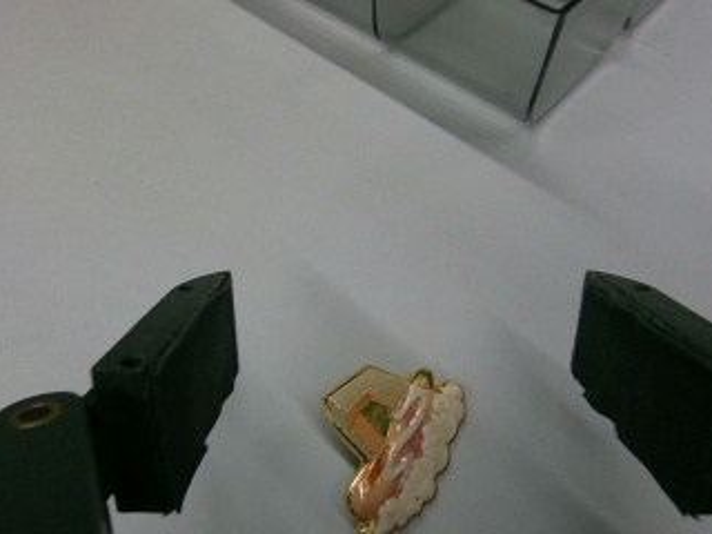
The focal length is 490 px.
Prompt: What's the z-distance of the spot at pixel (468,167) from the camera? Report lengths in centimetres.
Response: 15.0 cm

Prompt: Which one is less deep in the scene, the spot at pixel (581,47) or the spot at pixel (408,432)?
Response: the spot at pixel (408,432)

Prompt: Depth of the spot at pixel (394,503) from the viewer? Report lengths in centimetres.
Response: 10.1 cm

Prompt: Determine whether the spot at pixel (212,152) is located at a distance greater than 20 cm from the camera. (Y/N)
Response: N

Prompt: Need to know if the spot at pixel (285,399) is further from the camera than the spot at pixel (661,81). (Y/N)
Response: N

